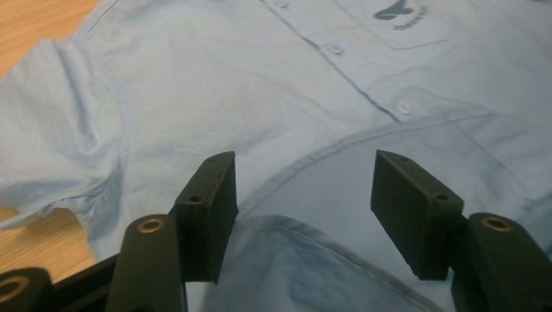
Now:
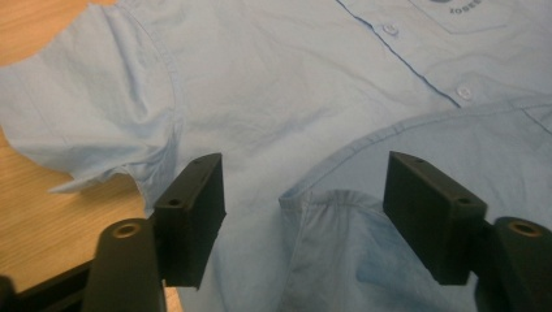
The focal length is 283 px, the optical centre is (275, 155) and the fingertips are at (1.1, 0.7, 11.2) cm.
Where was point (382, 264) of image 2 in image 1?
[309, 282]
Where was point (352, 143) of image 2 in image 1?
[294, 163]
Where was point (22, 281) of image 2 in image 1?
out of view
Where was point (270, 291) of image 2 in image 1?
out of view
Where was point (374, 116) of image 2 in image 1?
[316, 135]
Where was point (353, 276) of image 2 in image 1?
[286, 294]
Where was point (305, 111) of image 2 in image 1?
[248, 134]
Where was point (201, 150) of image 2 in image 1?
[146, 178]
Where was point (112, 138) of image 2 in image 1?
[55, 172]
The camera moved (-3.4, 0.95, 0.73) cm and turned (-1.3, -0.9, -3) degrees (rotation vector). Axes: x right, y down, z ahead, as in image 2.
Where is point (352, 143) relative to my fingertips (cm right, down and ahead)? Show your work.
Same point in image 1: (294, 163)
Lens distortion: small
Without the rotation = (294, 163) rotated by (1.3, 0.9, 3) degrees = (298, 158)
Disparity in x = 298 - 352 = -54 px
Pixels from centre = 298 - 275 = 23 px
Depth = (focal length · move right - pixels from centre · move ahead) / disparity = (283 · (-3.4) - 23 · 0.73) / (-54) = (-962.2 - 16.79) / (-54) = -978.99 / (-54) = 18.1 cm
Right of the camera = (x - centre x) · depth / focal length = (352 - 275) · 18.1 / 283 = 4.9 cm
Down from the camera = (y - centre y) · depth / focal length = (143 - 155) · 18.1 / 283 = -0.8 cm
Offset = (right, down, depth) - fingertips = (4.9, -0.8, 18.1) - (1.1, 0.7, 11.2) = (3.8, -1.5, 6.9) cm
Between the fingers? no
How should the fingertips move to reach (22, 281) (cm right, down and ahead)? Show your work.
Same point in image 1: out of view, so can't triangulate
Depth by eye ≈ 13.8 cm
Right of the camera = (x - centre x) · depth / focal length = (22 - 275) · 13.8 / 283 = -12.3 cm
Down from the camera = (y - centre y) · depth / focal length = (281 - 155) · 13.8 / 283 = 6.1 cm
Offset = (right, down, depth) - fingertips = (-12.3, 6.1, 13.8) - (1.1, 0.7, 11.2) = (-13.4, 5.4, 2.6) cm
Between the fingers? no
